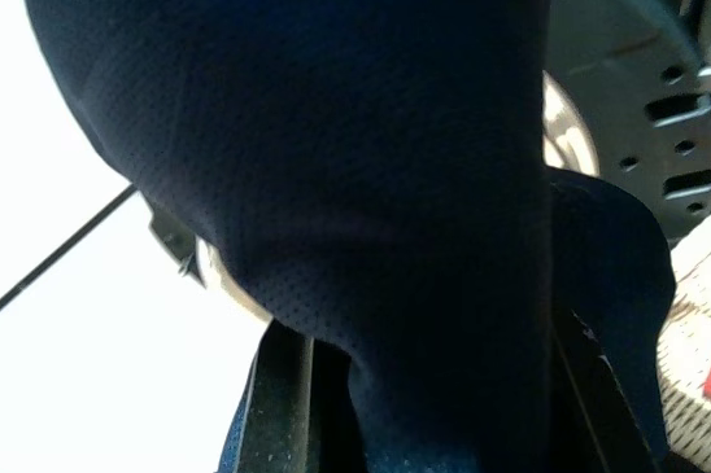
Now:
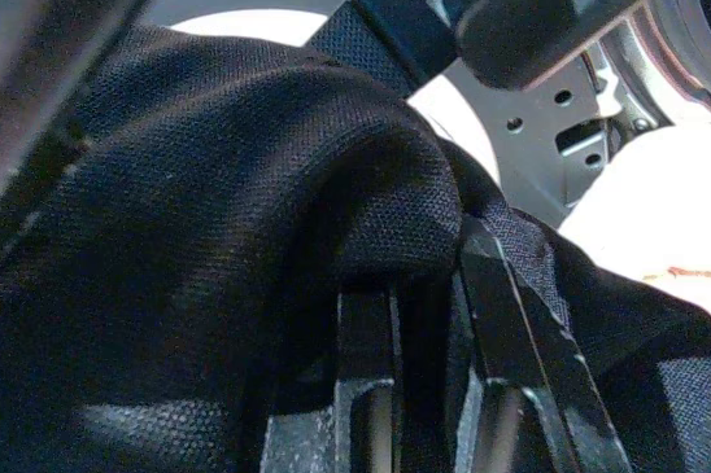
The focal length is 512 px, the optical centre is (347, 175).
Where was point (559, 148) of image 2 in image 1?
[665, 191]
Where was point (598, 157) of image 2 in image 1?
[701, 205]
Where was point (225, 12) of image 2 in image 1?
hidden
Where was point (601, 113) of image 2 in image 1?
out of view
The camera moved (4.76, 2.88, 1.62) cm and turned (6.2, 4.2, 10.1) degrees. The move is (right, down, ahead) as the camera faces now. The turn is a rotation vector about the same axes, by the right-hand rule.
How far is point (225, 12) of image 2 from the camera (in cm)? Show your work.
Same point in image 1: hidden, so can't triangulate
Depth ≈ 25.8 cm
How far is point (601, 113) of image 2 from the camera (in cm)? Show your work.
Same point in image 1: out of view, so can't triangulate
Depth ≈ 30.5 cm
